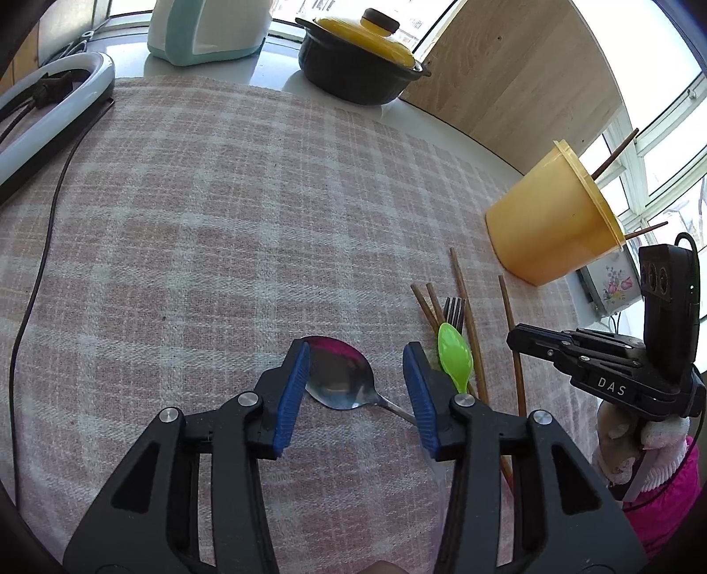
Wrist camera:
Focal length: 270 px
Question: From the camera's point of view, how much farther is the orange tub seen at (552, 220) than the metal spoon seen at (340, 375), in mm? A rough figure will do.
Answer: That's about 73 millimeters.

Question: Checking: how far is the wooden board seen at (507, 79) from my camera right now, in mm? A rough figure will do.
Answer: It's roughly 340 millimeters from the lens.

Question: Less than 280 millimeters between the lens and the pink checked cloth seen at (220, 230)?
Answer: yes

Question: Give me the range from the camera to the point at (331, 277). Report lengths in mm. A rough figure will do.
Answer: The camera is 165 millimeters from the point at (331, 277).

